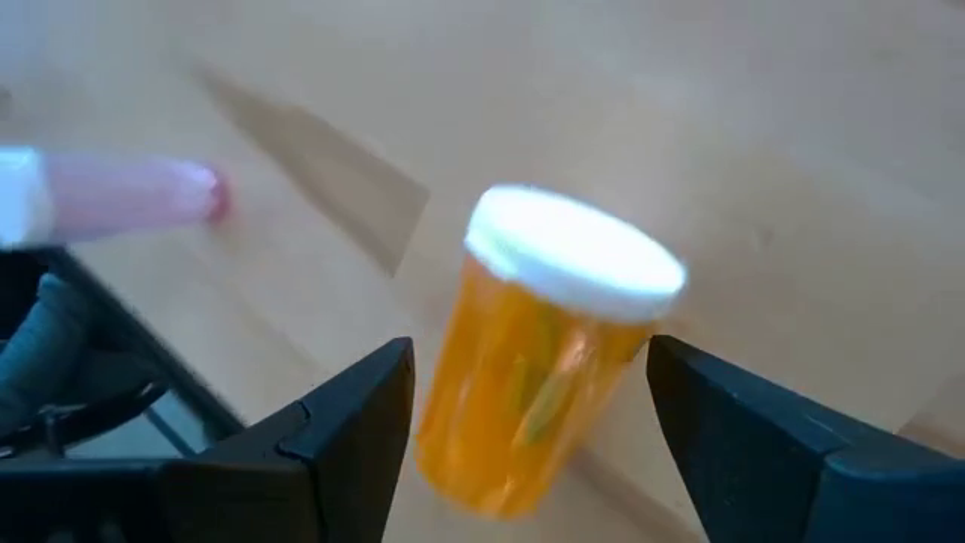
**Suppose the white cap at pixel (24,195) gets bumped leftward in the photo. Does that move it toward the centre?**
no

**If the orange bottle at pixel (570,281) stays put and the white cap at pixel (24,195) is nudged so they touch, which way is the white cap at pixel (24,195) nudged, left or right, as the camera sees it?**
right

